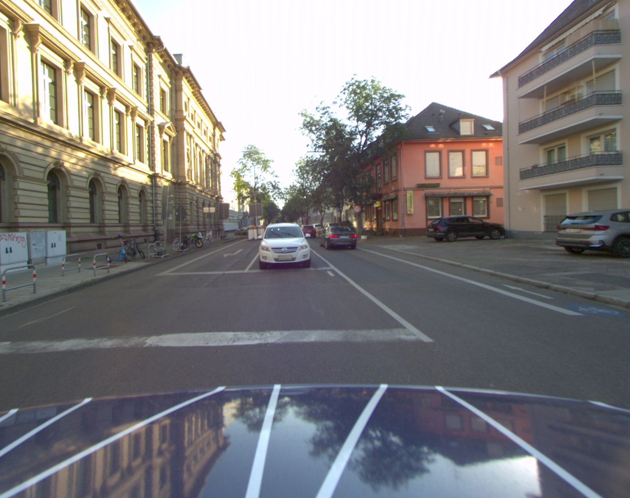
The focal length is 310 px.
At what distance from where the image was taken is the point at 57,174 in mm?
13127

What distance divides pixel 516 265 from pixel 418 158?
18.2 m

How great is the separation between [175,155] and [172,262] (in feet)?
55.6

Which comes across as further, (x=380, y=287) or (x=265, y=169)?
(x=265, y=169)

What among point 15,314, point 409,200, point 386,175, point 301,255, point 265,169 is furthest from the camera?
point 265,169

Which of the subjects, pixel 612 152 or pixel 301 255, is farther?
pixel 612 152

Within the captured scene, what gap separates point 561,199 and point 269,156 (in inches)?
1462

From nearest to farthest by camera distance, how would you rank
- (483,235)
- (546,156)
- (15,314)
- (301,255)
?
(15,314) < (301,255) < (546,156) < (483,235)

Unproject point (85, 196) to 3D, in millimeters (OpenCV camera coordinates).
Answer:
(-11882, -2701, 14833)

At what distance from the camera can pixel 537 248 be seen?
1627cm

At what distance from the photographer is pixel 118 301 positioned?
7123 mm

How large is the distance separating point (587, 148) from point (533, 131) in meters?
2.50

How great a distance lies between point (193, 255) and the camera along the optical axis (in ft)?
59.8

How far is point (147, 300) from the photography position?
7.25m

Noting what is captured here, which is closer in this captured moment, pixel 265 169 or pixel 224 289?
pixel 224 289

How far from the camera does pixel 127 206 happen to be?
63.9 feet

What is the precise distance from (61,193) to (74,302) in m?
9.69

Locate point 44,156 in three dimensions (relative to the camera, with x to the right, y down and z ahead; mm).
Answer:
(-11575, -3927, 11892)

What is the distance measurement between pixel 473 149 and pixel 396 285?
2440 centimetres

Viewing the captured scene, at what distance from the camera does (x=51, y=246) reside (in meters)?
11.7

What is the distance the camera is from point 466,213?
2879 cm

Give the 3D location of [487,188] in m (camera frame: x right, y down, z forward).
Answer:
(14.60, -5.27, 28.84)

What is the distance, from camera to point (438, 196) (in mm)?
28097
